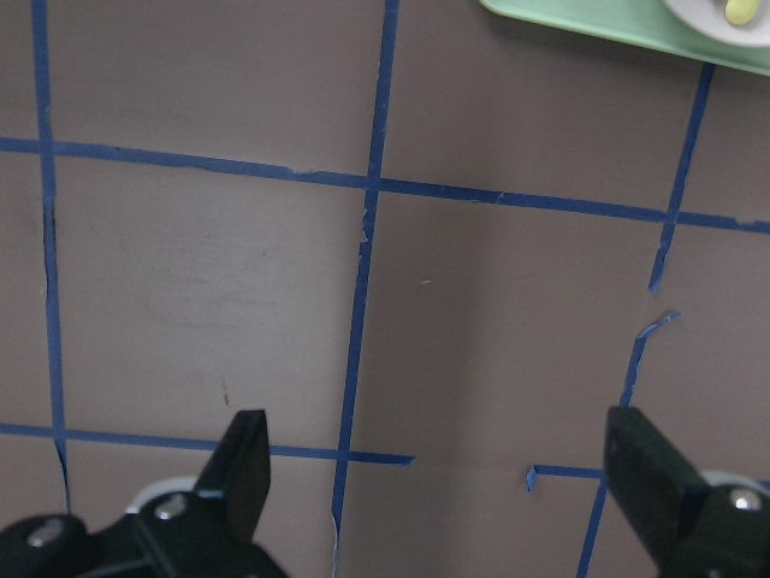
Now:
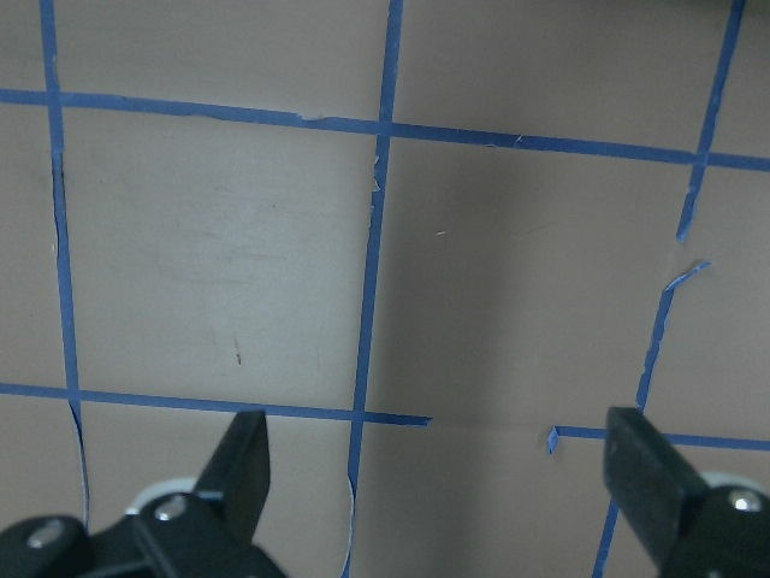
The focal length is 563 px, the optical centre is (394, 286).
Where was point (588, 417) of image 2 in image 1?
[565, 456]
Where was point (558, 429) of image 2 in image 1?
[537, 467]
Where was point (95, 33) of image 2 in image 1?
[91, 85]
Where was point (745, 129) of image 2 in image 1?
[713, 190]
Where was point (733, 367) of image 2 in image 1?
[700, 410]
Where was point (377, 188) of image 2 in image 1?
[365, 239]
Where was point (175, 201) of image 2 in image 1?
[166, 248]
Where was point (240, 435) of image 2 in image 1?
on the gripper
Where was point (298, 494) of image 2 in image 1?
[282, 531]
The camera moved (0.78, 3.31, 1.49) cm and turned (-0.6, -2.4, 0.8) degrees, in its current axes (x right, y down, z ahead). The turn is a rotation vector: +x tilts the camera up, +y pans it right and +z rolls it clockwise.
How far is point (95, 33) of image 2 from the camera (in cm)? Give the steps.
Same point in image 1: (91, 85)
Lens distortion: small
Corrected for the turn = (91, 85) rotated by (0.6, 2.4, -0.8) degrees = (117, 87)
Parallax in y = 87 - 33 = 54 px
Pixels from centre = 87 - 286 = -199 px
Depth = (focal length * move down - pixels from centre * move ahead) / parallax = (563 * 3.31 - (-199) * 1.49) / 54 = (1863.53 - (-296.51)) / 54 = 2160.04 / 54 = 40.0 cm
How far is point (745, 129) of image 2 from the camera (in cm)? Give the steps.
Same point in image 1: (713, 190)
Lens distortion: small
Corrected for the turn = (713, 190) rotated by (0.6, 2.4, -0.8) degrees = (744, 177)
Parallax in y = 177 - 129 = 48 px
Pixels from centre = 177 - 286 = -109 px
Depth = (focal length * move down - pixels from centre * move ahead) / parallax = (563 * 3.31 - (-109) * 1.49) / 48 = (1863.53 - (-162.41)) / 48 = 2025.94 / 48 = 42.2 cm
